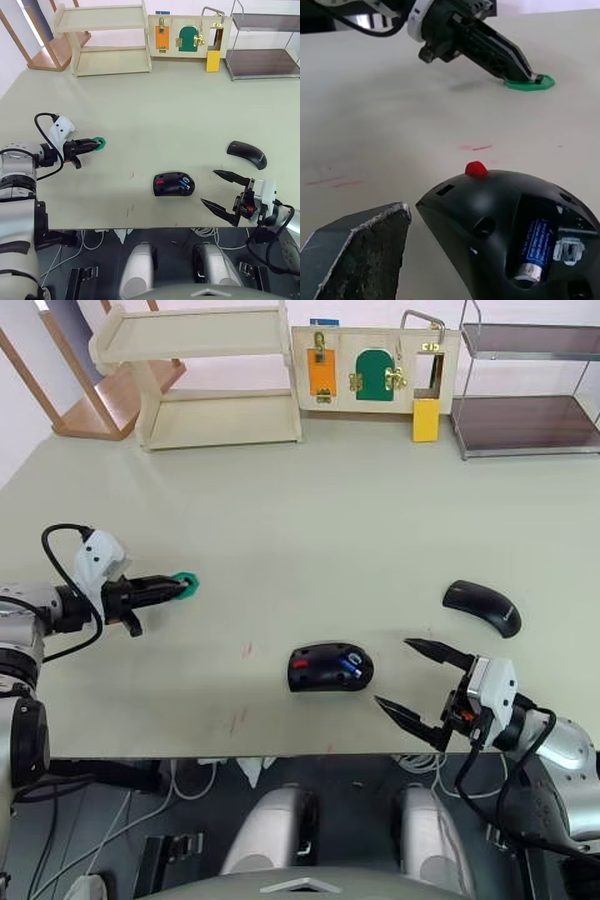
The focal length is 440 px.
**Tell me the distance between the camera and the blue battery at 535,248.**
16.8 cm.

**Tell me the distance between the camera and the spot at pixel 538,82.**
41.5 cm.

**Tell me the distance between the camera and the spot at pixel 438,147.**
31.4 cm.

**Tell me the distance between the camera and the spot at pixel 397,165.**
29.4 cm.

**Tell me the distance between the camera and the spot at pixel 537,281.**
15.7 cm.

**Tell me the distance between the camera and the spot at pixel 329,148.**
32.5 cm.

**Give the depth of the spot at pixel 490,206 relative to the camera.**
18.7 cm.

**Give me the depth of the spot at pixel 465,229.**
18.3 cm.

